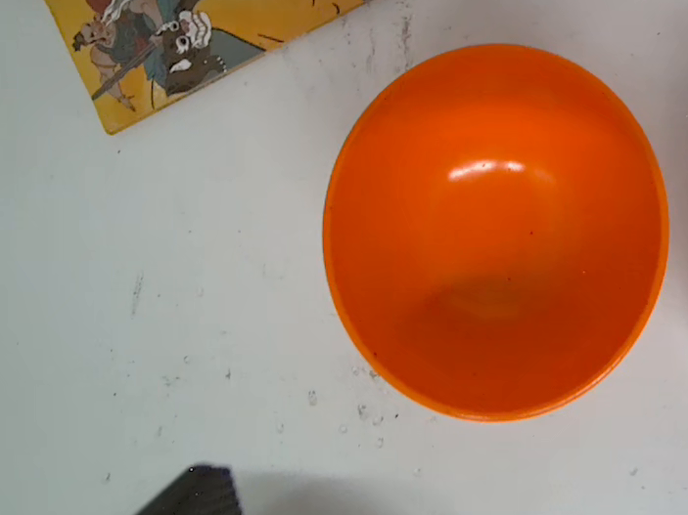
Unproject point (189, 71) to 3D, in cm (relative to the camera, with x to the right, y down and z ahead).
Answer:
(-6.6, -8.0, 32.0)

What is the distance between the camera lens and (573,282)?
242 mm

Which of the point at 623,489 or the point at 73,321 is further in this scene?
the point at 73,321

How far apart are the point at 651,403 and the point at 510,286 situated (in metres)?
0.079

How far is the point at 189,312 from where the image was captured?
32.4 centimetres

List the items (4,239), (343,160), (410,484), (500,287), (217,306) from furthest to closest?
1. (4,239)
2. (217,306)
3. (410,484)
4. (500,287)
5. (343,160)

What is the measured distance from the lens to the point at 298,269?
0.311m

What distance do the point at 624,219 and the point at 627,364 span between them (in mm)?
83

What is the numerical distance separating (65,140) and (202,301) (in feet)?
0.310

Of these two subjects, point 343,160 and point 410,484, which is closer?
point 343,160

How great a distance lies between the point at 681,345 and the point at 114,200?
0.836ft

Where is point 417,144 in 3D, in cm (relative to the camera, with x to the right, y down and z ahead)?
(2.7, -3.8, 24.0)

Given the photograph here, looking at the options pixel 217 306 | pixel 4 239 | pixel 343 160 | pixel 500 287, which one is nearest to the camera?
pixel 343 160

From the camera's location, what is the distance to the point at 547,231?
25.3 cm

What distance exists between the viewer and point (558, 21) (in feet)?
0.907

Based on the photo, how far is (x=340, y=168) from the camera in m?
0.226

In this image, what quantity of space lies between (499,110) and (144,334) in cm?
18.2

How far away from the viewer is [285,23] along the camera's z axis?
0.307m

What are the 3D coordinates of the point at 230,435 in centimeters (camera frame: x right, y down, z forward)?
(-4.1, 6.6, 31.9)

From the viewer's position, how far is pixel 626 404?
0.271m

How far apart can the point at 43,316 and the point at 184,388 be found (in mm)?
69

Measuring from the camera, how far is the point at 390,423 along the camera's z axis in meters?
0.300

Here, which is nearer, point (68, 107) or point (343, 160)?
point (343, 160)
